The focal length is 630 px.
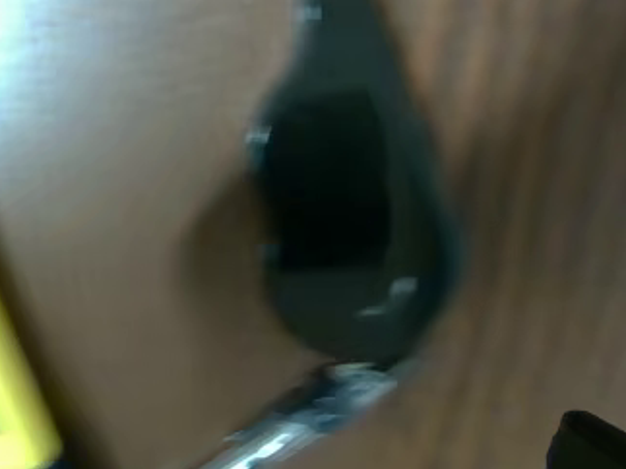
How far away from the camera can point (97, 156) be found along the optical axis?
0.14 meters

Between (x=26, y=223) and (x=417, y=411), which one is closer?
(x=26, y=223)

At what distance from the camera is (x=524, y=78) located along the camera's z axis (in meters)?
0.15

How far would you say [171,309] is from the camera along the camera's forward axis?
0.16 m

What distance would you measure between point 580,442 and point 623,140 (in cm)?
9.7

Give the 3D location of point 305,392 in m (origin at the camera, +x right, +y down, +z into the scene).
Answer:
(-0.003, 0.044, 0.177)

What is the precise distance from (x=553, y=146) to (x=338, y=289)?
0.212ft

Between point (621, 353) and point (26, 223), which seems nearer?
point (26, 223)

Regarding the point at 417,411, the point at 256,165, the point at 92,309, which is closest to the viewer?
the point at 256,165

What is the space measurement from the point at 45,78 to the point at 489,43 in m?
0.10

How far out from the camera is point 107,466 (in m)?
0.18

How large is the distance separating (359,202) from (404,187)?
0.01 m

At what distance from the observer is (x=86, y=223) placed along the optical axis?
14.9 cm

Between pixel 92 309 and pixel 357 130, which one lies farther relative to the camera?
pixel 92 309

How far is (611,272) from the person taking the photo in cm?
17.8

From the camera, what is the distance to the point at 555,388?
19.1cm

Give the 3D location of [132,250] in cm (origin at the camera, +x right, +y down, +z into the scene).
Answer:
(-4.5, 0.4, 15.4)

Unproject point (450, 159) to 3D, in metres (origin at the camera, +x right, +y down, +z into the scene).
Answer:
(0.033, -0.018, 0.158)

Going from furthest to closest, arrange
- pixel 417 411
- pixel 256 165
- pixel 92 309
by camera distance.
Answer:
pixel 417 411, pixel 92 309, pixel 256 165

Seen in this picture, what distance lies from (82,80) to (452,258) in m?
0.09

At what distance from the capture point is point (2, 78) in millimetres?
133

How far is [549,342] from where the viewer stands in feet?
0.60
